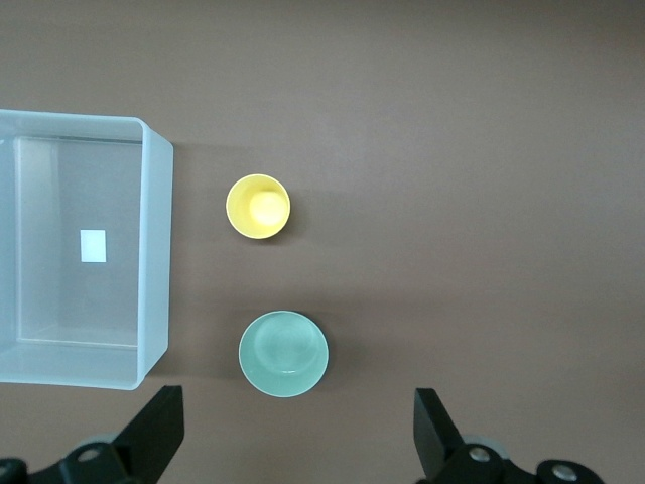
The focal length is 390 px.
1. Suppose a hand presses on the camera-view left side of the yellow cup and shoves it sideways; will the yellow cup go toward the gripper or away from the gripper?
Toward the gripper.
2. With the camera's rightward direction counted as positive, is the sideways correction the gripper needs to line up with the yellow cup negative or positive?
Negative.
